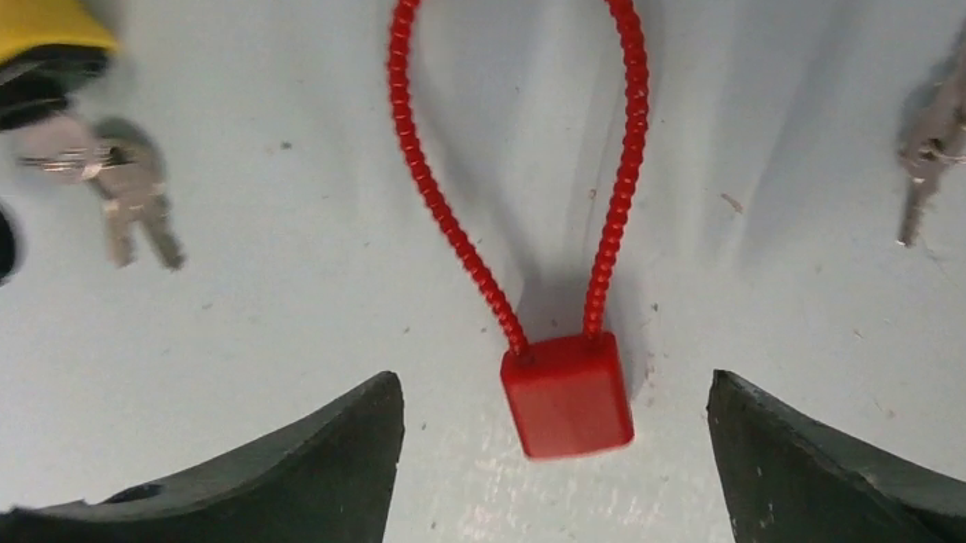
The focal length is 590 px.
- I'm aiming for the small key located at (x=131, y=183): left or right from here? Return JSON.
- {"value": "left"}
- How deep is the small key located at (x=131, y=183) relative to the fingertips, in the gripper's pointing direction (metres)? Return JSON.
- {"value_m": 0.052}
